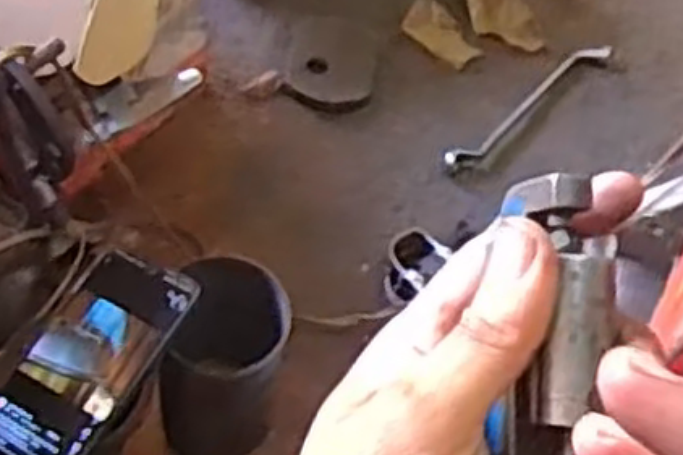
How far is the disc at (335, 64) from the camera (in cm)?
107.7
